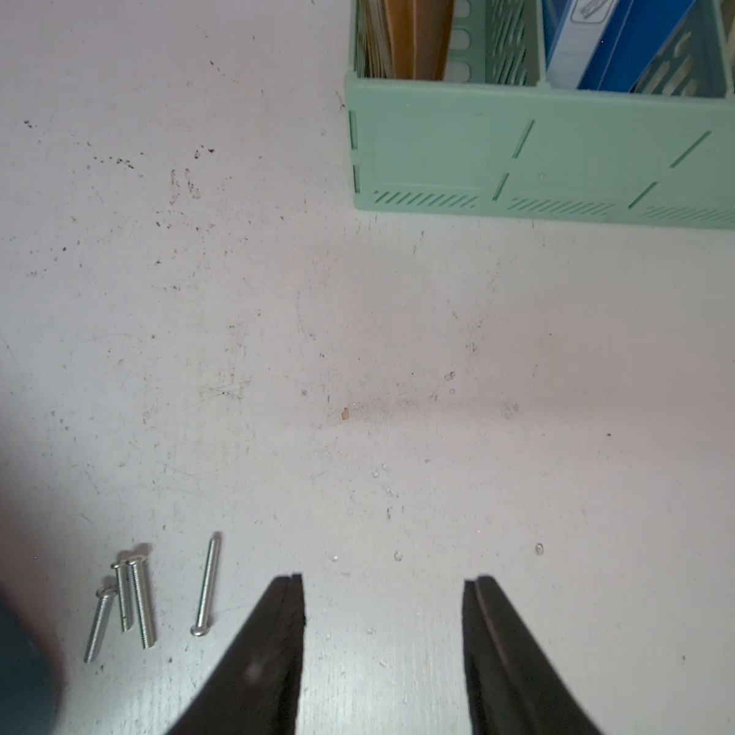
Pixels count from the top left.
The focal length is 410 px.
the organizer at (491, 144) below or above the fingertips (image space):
above
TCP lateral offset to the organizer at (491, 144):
right by 1.8 inches
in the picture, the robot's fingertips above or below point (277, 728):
above
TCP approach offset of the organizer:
6.4 inches
